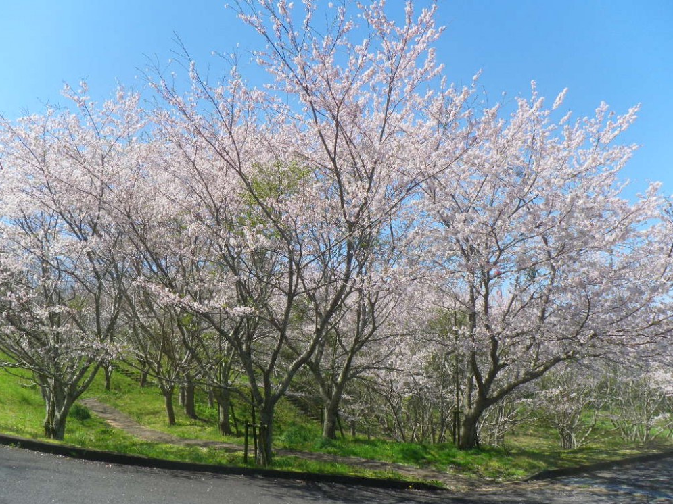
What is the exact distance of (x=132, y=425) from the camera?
16.4 meters

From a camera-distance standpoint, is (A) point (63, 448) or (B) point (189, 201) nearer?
(A) point (63, 448)

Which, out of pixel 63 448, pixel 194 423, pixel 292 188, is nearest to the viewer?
pixel 63 448

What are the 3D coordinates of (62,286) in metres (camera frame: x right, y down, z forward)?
(-7.59, 0.95, 13.35)

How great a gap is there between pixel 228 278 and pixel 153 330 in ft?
26.4

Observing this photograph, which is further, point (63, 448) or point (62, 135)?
point (62, 135)

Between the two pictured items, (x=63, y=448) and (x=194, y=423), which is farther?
(x=194, y=423)

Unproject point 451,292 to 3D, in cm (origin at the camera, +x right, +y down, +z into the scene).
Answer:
(277, 97, 1159)

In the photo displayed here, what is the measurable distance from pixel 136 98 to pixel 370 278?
7.15m

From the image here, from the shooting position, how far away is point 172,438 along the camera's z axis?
13217mm

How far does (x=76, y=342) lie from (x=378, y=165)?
26.2 feet

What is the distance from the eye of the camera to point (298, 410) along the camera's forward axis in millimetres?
23020

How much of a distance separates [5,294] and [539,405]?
17.0 metres

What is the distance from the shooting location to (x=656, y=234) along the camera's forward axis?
10.1m

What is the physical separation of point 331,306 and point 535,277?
4.69m

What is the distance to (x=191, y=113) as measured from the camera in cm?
848

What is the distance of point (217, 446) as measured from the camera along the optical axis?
11.1m

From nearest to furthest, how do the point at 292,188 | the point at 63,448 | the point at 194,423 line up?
the point at 63,448, the point at 292,188, the point at 194,423

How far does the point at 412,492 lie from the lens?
305 inches

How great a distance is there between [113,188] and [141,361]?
3.95m

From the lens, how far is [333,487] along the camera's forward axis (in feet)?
25.0

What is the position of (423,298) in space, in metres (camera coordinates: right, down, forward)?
(2.32, 1.25, 12.80)

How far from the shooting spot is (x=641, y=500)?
7.49 meters
